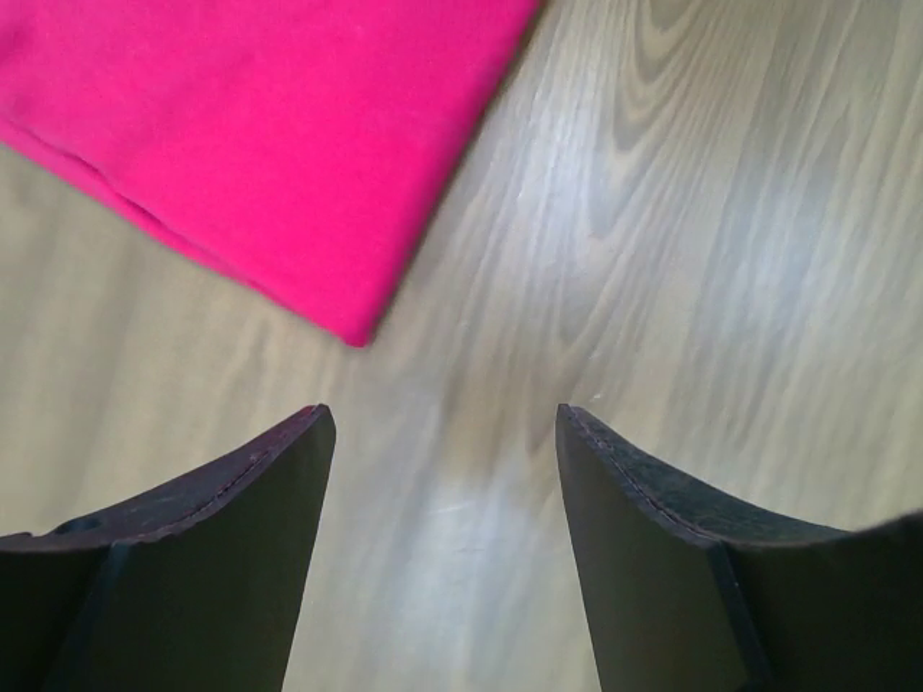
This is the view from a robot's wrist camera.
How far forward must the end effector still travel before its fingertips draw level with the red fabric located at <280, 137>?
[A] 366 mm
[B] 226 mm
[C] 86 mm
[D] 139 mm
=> [D] 139 mm
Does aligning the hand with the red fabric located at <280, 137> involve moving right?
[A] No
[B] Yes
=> [A] No
